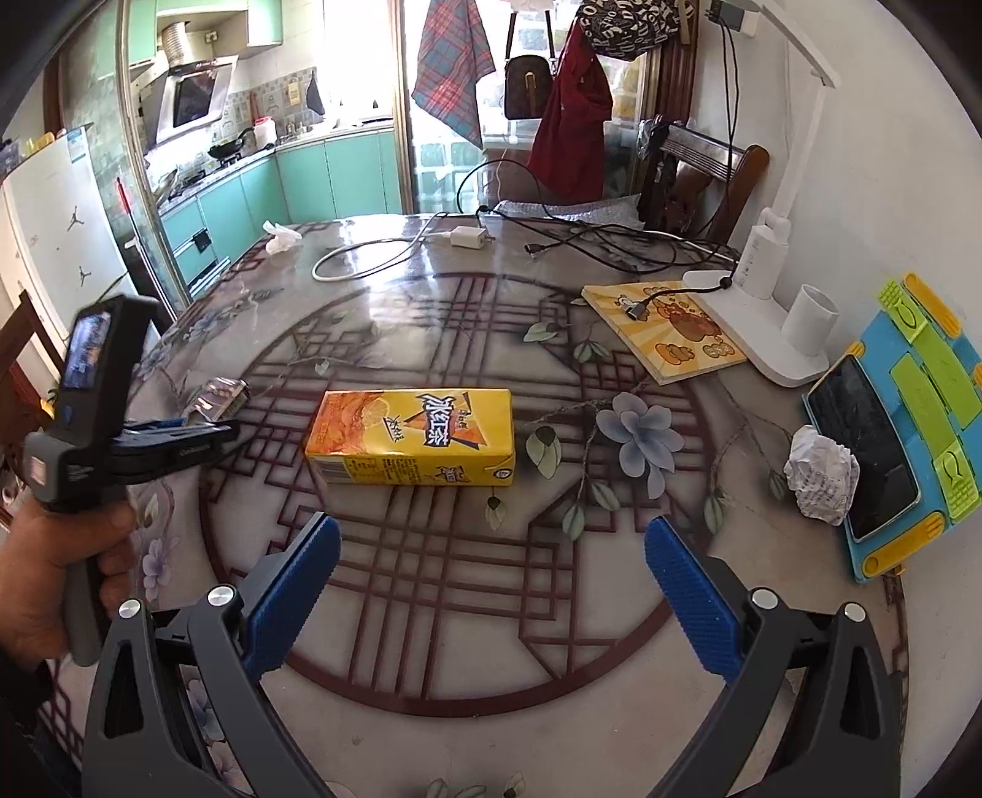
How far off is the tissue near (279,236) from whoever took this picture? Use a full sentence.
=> The camera sees the tissue near (279,236) at a depth of 19.4 inches.
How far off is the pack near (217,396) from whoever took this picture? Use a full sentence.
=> The camera sees the pack near (217,396) at a depth of 10.4 inches.
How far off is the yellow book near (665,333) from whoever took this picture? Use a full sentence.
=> The camera sees the yellow book near (665,333) at a depth of 13.8 inches.
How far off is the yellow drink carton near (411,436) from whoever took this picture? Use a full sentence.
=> The camera sees the yellow drink carton near (411,436) at a depth of 9.0 inches.
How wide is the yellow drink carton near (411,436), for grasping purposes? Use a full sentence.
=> Measured across, the yellow drink carton near (411,436) comes to 2.5 inches.
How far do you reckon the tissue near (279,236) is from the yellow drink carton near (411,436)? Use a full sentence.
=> Measured in 3D, the distance from the tissue near (279,236) to the yellow drink carton near (411,436) is 19.6 inches.
